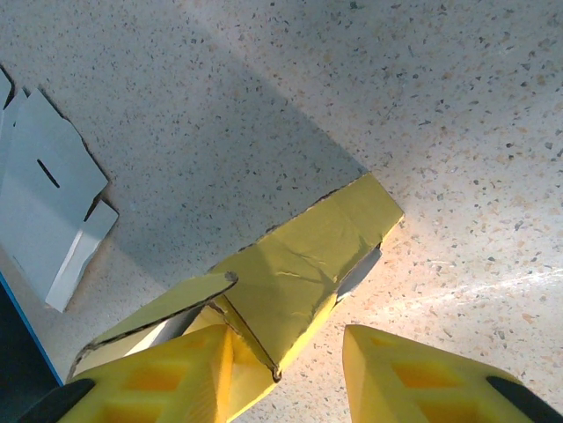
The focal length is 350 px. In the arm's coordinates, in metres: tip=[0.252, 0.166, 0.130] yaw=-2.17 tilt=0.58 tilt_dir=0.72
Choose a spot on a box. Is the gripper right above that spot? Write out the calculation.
Box: pixel (308, 256)
Where the gripper would land: (287, 343)
Gap right in the picture ≈ -0.010 m (measured parallel to the ground, though from here the point appears right of the landing spot)
Gap up in the picture ≈ 0.011 m
Picture right, in the arm's axes = (cos(yaw), sin(yaw)) = (cos(-2.17), sin(-2.17)) = (-0.564, -0.826)
Picture up, in the arm's axes = (-sin(yaw), cos(yaw)) = (0.826, -0.564)
Move = gap right × picture right + gap up × picture up = -0.010 × (-0.564, -0.826) + 0.011 × (0.826, -0.564) = (0.015, 0.002) m
Target = tip + move = (0.252, 0.166) + (0.015, 0.002) = (0.267, 0.168) m
Length of the move = √(0.015² + 0.002²) = 0.015 m
Lined up (within 0.02 m)? 0.015 < 0.02, so yes
